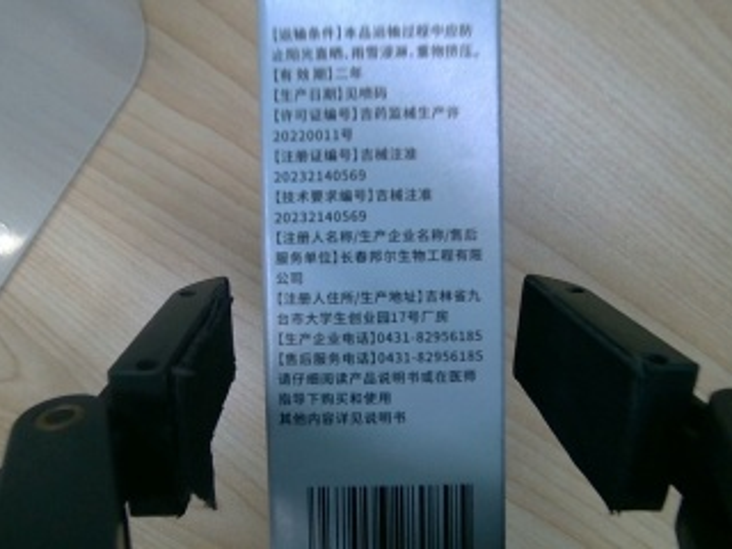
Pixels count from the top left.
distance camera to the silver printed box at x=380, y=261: 7.2 cm.
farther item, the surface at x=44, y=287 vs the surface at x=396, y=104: The surface at x=44, y=287.
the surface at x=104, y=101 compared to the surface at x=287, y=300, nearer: The surface at x=287, y=300.
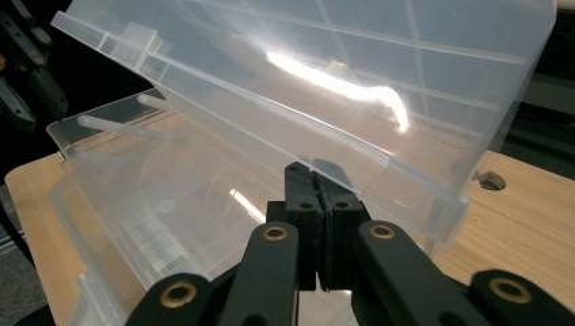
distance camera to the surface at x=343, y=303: 29.0 cm.
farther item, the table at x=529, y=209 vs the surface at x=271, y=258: The table at x=529, y=209.
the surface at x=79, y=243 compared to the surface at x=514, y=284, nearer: The surface at x=514, y=284.
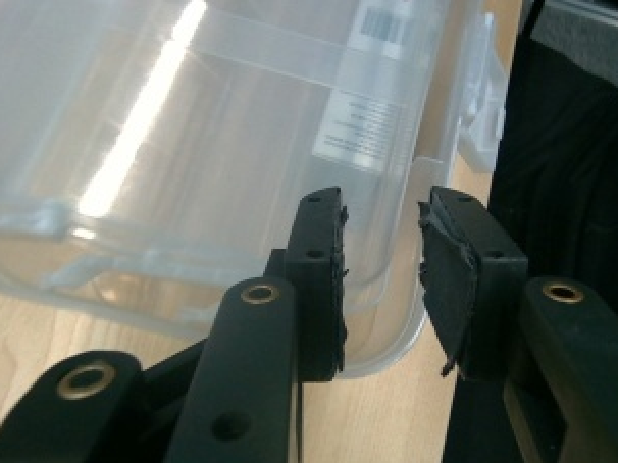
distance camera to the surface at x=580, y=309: 6.8 cm.
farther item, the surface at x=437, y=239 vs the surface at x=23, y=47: The surface at x=23, y=47.
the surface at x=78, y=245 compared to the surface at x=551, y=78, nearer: The surface at x=78, y=245.
